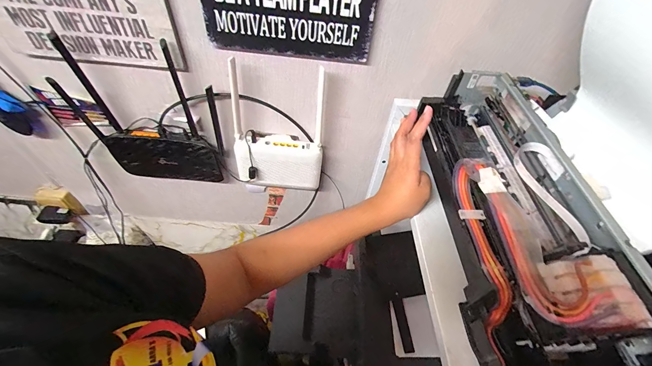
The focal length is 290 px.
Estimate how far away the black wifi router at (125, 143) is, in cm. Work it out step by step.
Edge pixels: (51, 86), (211, 87)
True size ≈ 31.9 cm
Size in the image = √((211 - 51)² + (87 - 86)²) = 160 px
Depth = focal length × true size / size in the image = 290 × 31.9 / 160 = 57.8 cm
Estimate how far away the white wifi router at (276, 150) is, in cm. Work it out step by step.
Edge pixels: (319, 68), (319, 185)
True size ≈ 23.3 cm
Size in the image = 185 - 68 = 117 px
Depth = focal length × true size / size in the image = 290 × 23.3 / 117 = 57.8 cm
